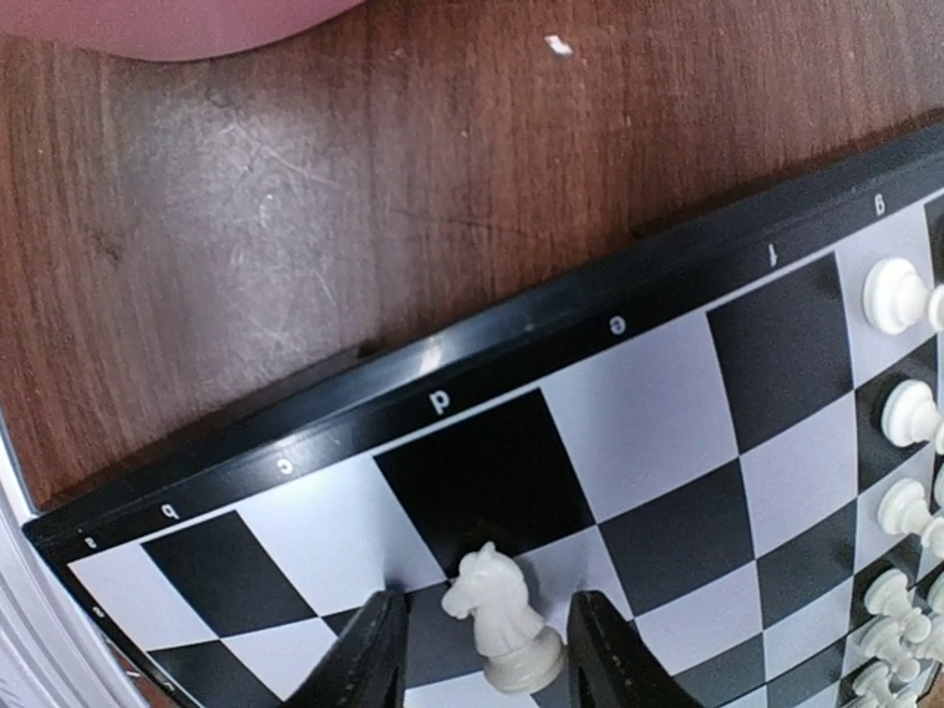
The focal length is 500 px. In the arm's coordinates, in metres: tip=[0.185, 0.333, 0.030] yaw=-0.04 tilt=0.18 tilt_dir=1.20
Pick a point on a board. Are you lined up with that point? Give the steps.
Board: at (654, 424)
Where the gripper would land: (487, 617)
Gap right in the image ≈ 0.030 m
Gap up in the image ≈ 0.041 m
Image right, in the arm's axes = (cos(yaw), sin(yaw)) = (cos(-0.04), sin(-0.04)) = (0.999, -0.040)
Image up, in the arm's axes = (-sin(yaw), cos(yaw)) = (0.040, 0.999)
Move = gap right × image right + gap up × image up = 0.030 × (0.999, -0.040) + 0.041 × (0.040, 0.999) = (0.032, 0.040) m
Goal = tip + move = (0.185, 0.333) + (0.032, 0.040) = (0.217, 0.373) m
Distance to move = √(0.032² + 0.040²) = 0.051 m
Lined up (within 0.02 m)? 0.051 ≥ 0.02, so no
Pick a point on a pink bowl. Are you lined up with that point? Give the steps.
Pink bowl: at (165, 30)
Where the gripper would land: (487, 617)
Gap right in the image ≈ -0.061 m
Gap up in the image ≈ 0.121 m
Image right, in the arm's axes = (cos(yaw), sin(yaw)) = (cos(-0.04), sin(-0.04)) = (0.999, -0.040)
Image up, in the arm's axes = (-sin(yaw), cos(yaw)) = (0.040, 0.999)
Move = gap right × image right + gap up × image up = -0.061 × (0.999, -0.040) + 0.121 × (0.040, 0.999) = (-0.056, 0.123) m
Goal = tip + move = (0.185, 0.333) + (-0.056, 0.123) = (0.129, 0.456) m
Distance to move = √((-0.056)² + 0.123²) = 0.135 m
Lined up (within 0.02 m)? 0.135 ≥ 0.02, so no
